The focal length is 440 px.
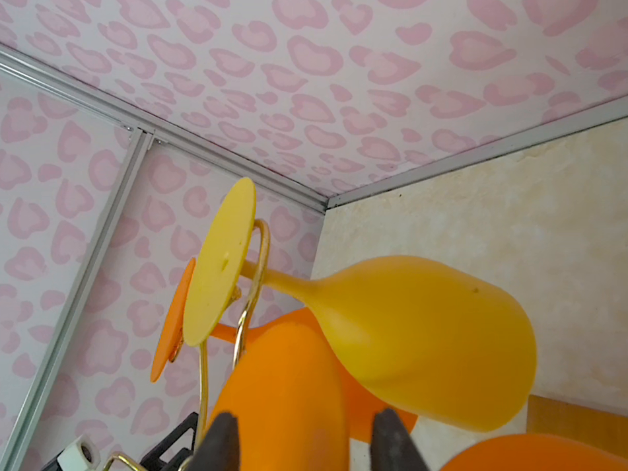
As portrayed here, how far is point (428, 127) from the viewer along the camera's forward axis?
0.603 meters

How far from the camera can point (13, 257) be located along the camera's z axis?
2.390 ft

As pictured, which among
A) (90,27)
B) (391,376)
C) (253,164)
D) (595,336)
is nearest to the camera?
(391,376)

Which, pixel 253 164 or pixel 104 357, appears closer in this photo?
pixel 104 357

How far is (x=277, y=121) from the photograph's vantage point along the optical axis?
27.94 inches

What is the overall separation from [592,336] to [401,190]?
35.6 centimetres

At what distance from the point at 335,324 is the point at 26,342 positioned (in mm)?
708

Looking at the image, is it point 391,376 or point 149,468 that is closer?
point 391,376

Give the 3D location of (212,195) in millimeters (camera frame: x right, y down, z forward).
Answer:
(-207, -80, 891)

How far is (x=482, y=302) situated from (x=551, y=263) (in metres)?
0.256

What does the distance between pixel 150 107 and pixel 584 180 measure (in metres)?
0.688

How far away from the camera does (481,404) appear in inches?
8.92

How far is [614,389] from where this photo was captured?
373mm

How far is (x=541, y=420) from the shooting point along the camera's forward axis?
0.396 m

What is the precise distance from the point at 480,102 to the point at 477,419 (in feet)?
1.290

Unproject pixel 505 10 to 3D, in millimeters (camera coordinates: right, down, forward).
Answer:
(175, -193, 391)

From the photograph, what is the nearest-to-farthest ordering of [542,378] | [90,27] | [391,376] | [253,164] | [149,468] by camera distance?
[391,376] → [542,378] → [149,468] → [90,27] → [253,164]

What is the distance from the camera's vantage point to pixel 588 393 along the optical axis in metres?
0.388

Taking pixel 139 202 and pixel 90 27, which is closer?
pixel 90 27

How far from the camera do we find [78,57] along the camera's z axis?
68.8cm

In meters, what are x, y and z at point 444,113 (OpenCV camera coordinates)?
(0.167, -0.148, 0.563)

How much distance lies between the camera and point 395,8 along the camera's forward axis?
42.4cm

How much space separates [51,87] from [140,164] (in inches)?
7.65
